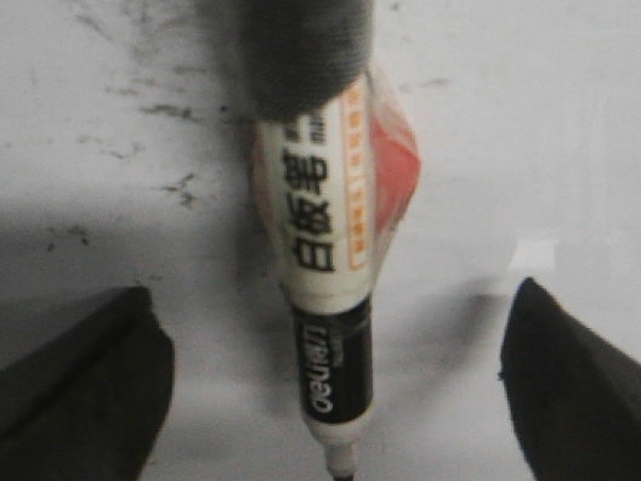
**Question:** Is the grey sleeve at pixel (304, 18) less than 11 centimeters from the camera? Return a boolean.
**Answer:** True

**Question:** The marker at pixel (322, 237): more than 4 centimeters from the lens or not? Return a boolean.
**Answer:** True

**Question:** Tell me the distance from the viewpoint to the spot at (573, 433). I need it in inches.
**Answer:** 3.7 inches.

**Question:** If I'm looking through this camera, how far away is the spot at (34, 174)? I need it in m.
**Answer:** 0.111 meters.

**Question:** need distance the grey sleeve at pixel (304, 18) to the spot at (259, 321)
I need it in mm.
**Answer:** 79 millimeters.

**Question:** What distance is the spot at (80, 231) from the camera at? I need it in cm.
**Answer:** 11.9 centimeters.

